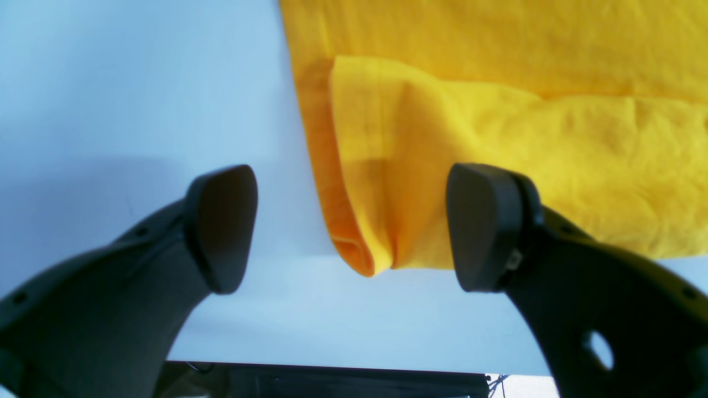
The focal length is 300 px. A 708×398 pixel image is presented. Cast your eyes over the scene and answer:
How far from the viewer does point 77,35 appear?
6.52 inches

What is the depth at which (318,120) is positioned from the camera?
0.506 feet

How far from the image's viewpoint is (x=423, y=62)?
146 millimetres

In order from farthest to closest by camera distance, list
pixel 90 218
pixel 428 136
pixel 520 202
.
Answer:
1. pixel 90 218
2. pixel 428 136
3. pixel 520 202

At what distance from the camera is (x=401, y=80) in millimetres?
143

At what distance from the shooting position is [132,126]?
17.2cm

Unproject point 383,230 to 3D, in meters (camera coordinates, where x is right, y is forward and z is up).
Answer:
(0.012, 0.158, -0.015)

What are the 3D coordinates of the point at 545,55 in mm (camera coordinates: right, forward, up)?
(86, 139, 69)

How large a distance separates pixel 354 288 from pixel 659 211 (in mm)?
155

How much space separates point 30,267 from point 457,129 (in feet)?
0.97

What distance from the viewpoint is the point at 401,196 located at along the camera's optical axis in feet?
0.50

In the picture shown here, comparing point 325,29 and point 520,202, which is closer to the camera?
point 520,202

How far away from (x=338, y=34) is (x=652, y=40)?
0.14m

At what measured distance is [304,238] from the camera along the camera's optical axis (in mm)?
173

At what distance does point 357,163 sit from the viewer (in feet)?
0.50

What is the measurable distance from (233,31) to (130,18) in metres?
0.06

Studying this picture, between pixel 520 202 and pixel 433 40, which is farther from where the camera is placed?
pixel 433 40

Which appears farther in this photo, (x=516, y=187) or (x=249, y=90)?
(x=249, y=90)

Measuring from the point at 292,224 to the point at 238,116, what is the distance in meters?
0.07

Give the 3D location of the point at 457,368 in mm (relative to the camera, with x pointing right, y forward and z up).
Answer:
(59, 182, -102)

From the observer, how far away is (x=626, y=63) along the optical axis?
136 millimetres

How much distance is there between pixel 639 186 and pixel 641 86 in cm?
4.7

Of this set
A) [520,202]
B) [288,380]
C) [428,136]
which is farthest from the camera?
[288,380]
